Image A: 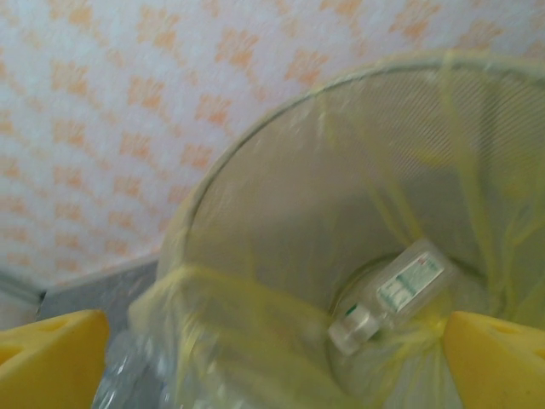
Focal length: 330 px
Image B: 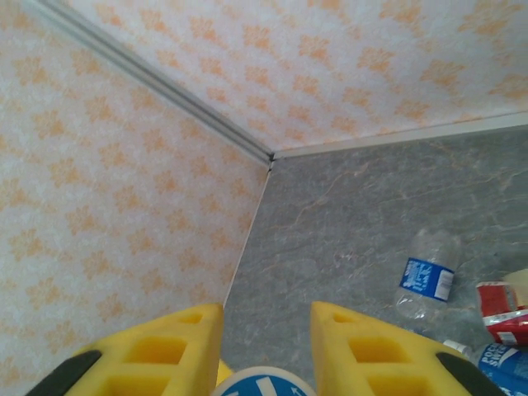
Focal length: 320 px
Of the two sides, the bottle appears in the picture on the right.
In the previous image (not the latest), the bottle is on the right.
